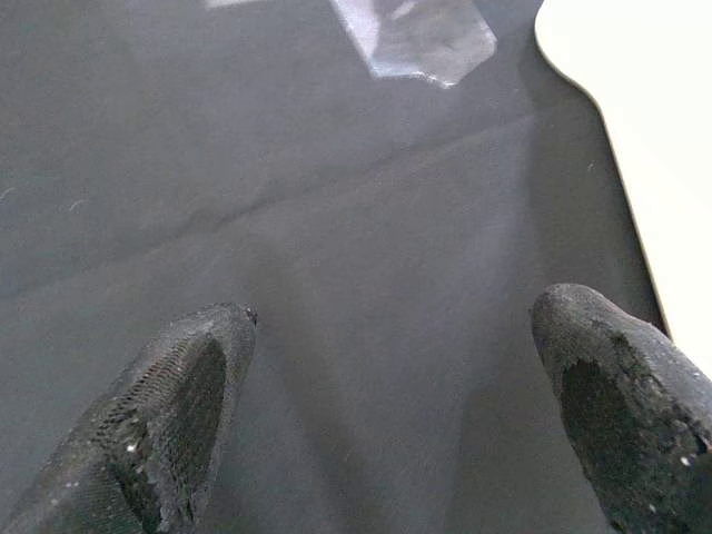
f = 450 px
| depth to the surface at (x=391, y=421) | 122 millimetres |
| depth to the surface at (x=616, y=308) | 81 millimetres |
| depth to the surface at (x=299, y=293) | 134 millimetres |
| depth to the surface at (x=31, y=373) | 115 millimetres |
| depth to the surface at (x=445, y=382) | 128 millimetres |
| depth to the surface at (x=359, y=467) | 117 millimetres |
